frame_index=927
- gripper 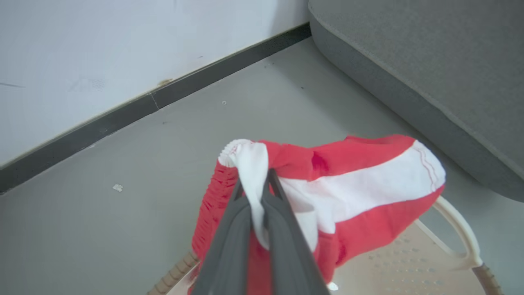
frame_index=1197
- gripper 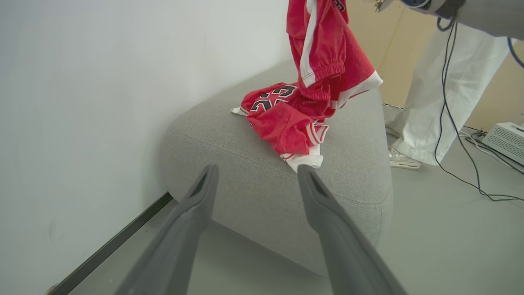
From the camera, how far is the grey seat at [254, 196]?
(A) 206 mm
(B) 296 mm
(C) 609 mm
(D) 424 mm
D
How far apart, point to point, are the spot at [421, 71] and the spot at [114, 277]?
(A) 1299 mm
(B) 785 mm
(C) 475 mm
A
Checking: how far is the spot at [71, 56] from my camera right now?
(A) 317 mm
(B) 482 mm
A
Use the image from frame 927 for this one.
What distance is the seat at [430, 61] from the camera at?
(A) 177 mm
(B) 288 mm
B
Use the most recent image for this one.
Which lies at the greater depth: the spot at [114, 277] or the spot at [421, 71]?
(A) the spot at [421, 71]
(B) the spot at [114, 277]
A
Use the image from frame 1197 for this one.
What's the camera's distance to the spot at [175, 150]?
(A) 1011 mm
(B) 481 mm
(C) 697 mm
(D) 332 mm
B
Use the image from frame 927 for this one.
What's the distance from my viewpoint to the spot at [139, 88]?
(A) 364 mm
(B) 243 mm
A
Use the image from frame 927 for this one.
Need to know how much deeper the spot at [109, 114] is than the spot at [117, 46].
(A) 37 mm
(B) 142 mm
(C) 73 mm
C
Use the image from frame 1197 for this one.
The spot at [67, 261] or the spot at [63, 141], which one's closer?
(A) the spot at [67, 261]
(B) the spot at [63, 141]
B
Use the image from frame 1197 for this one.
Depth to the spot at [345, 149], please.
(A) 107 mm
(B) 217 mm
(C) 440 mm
C
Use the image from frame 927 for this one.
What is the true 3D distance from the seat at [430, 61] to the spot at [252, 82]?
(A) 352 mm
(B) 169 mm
A
